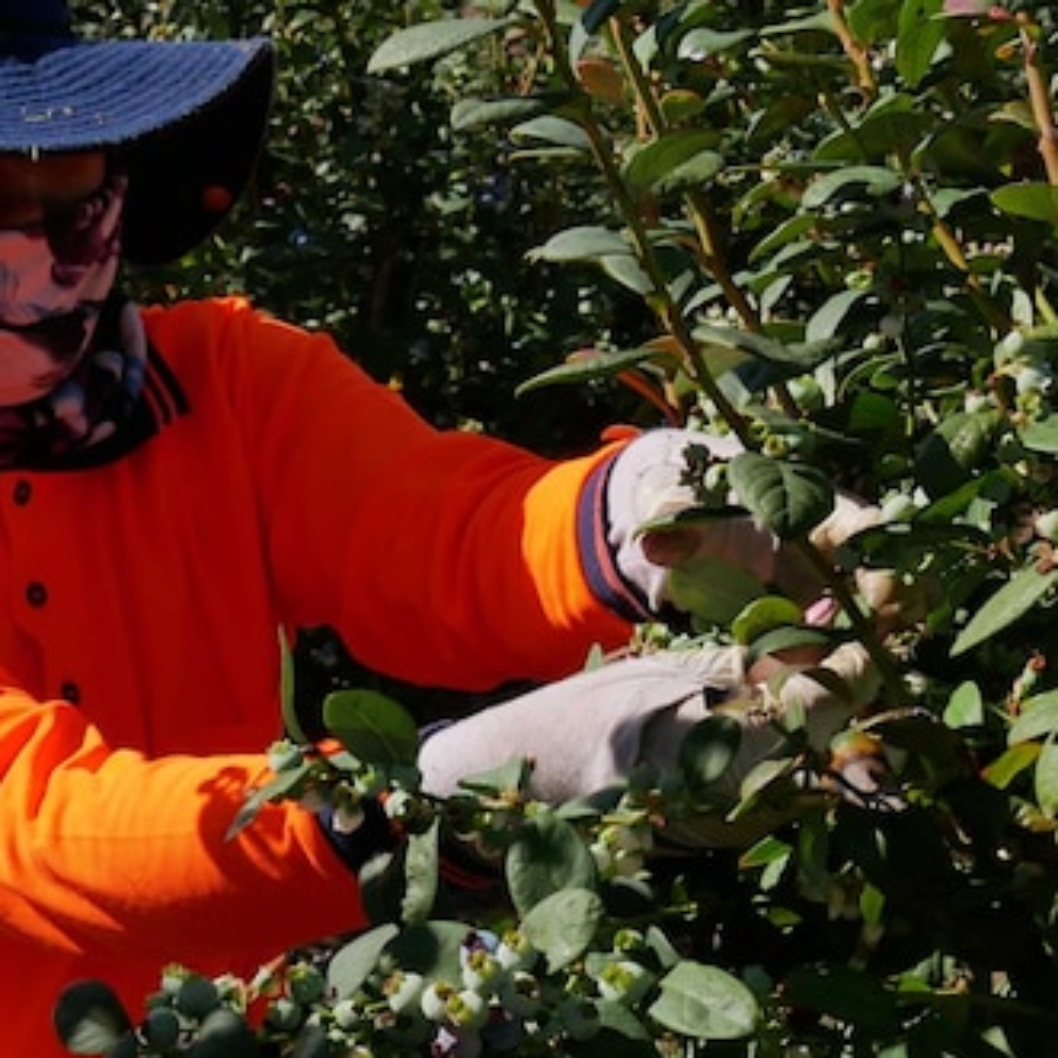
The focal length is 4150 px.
Prompt: Could you estimate how far the hat brim at pixel <36, 116> is from the camera?
[A] 0.7 meters [B] 1.1 meters [C] 1.9 meters
Response: [C] 1.9 meters

Prompt: What's the distance to the white glove at pixel <653, 727> from the camera position?
[A] 0.8 meters [B] 2.9 meters [C] 1.5 meters [D] 0.4 meters
Response: [C] 1.5 meters

Prompt: How distant is the hat brim at pixel <36, 116> from the spot at <119, 682>?
[A] 0.3 meters [B] 0.2 meters
Response: [A] 0.3 meters

Prompt: Can you tell if the spot at <835, 218> is more than 0.85 meters away from the camera?
[A] No [B] Yes
Response: [B] Yes

